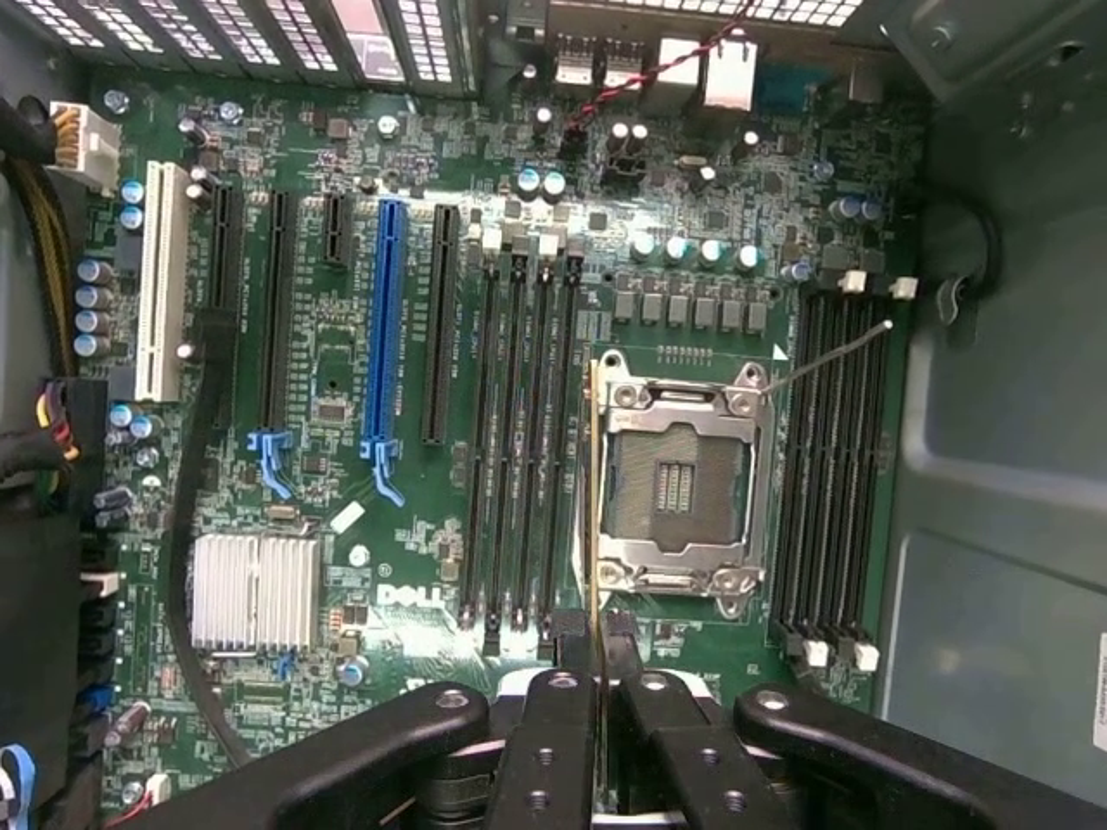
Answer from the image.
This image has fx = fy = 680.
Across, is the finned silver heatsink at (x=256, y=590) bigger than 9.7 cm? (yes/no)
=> no
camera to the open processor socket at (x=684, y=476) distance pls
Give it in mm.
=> 268 mm
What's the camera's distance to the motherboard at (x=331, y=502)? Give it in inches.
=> 10 in
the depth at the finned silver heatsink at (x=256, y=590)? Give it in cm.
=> 26 cm
